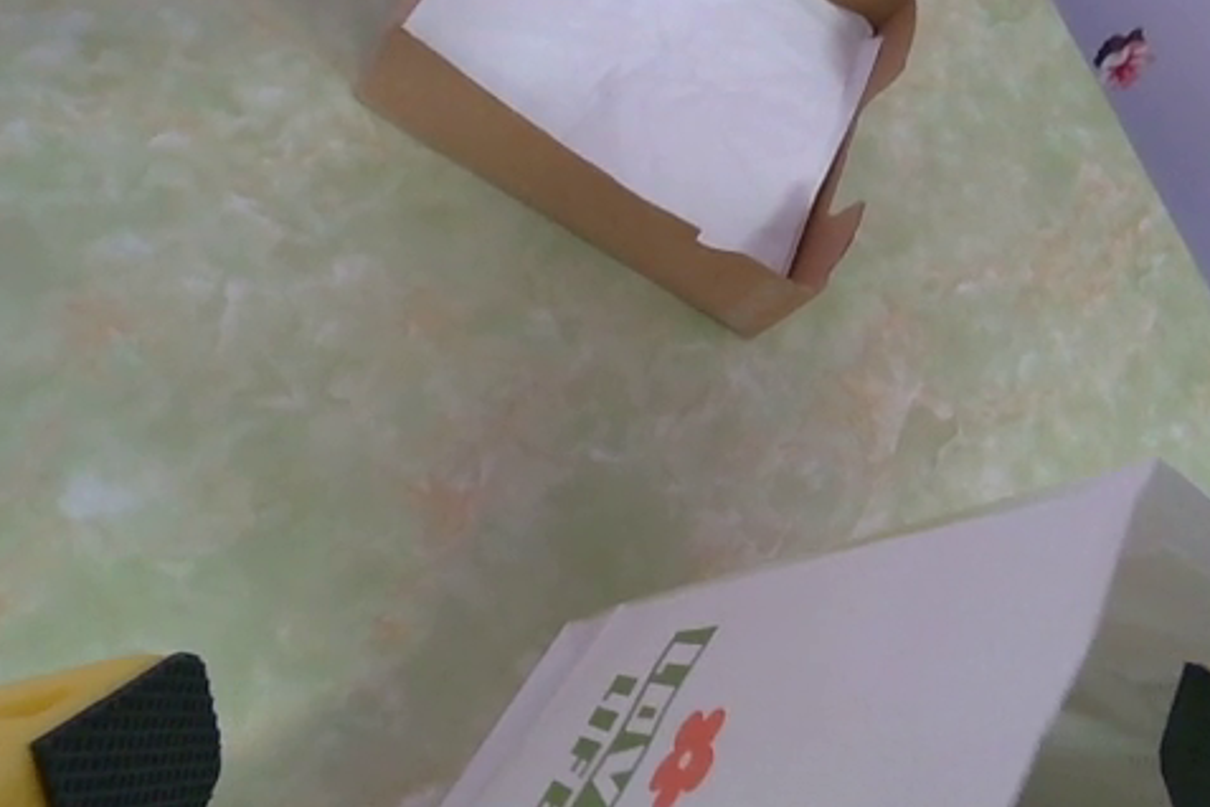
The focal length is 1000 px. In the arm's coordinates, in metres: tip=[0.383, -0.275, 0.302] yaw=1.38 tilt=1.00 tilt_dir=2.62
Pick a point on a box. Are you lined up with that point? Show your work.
Box: pixel (795, 752)
Going straight down, the gripper lands at: (296, 724)
Error right in the picture ≈ 0.068 m
Error up in the picture ≈ -0.008 m
Picture right, in the arm's axes = (cos(yaw), sin(yaw)) = (cos(1.38), sin(1.38)) = (0.190, 0.982)
Picture up, in the arm's axes = (-sin(yaw), cos(yaw)) = (-0.982, 0.190)
Move = error right × picture right + error up × picture up = 0.068 × (0.190, 0.982) + (-0.008) × (-0.982, 0.190) = (0.021, 0.065) m
Goal = tip + move = (0.383, -0.275) + (0.021, 0.065) = (0.404, -0.210) m
Distance to move = √(0.021² + 0.065²) = 0.068 m
Lined up (within 0.02 m)? 0.068 ≥ 0.02, so no
